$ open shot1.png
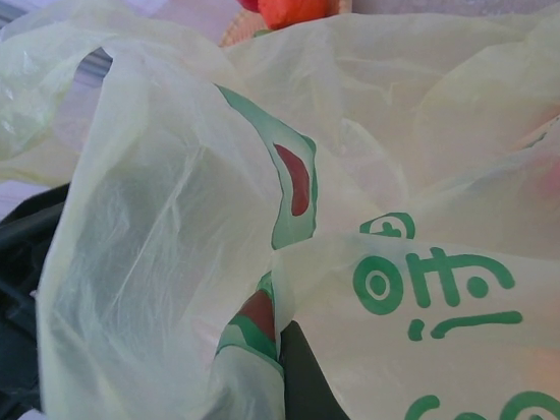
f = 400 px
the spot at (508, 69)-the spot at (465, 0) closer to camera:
spot at (508, 69)
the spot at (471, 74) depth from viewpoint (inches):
9.3
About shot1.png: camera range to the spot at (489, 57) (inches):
9.0
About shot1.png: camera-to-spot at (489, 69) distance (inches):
9.0
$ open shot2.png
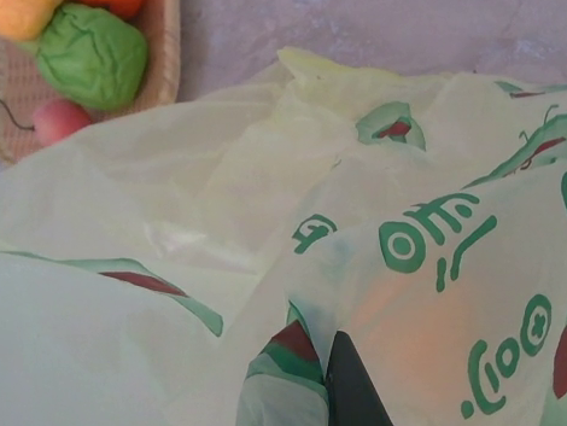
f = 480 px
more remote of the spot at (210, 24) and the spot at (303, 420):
spot at (210, 24)
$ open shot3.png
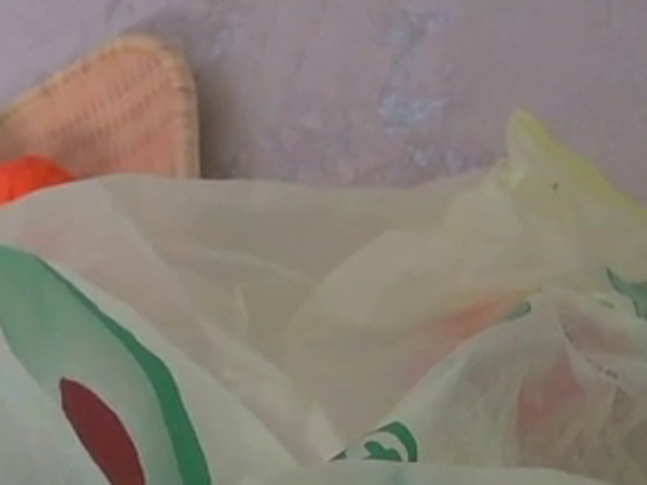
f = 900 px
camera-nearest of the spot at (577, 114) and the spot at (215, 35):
spot at (577, 114)
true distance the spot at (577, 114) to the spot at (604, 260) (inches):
3.0
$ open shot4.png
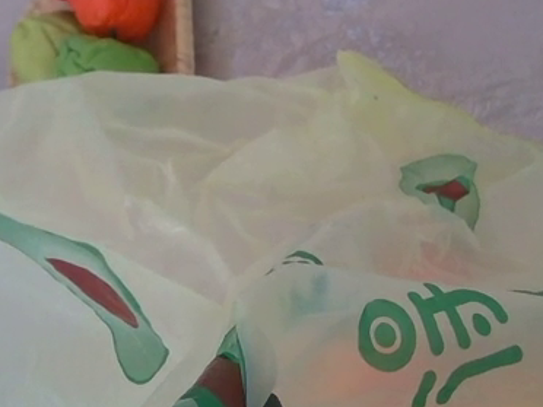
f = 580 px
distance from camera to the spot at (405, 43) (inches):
12.5
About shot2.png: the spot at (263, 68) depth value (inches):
13.5
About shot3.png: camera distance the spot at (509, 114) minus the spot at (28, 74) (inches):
-7.8
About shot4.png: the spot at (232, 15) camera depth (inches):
15.2
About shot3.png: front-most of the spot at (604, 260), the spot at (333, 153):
spot at (604, 260)
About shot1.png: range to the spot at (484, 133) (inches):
9.5
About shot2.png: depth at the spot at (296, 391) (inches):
3.2
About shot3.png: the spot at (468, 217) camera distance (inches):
12.4
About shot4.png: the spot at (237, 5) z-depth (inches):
15.1
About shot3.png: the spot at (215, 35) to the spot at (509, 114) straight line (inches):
6.9
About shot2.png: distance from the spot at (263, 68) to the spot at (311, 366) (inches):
11.5
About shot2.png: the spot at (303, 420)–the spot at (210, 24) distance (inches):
13.6
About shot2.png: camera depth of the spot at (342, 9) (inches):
12.7
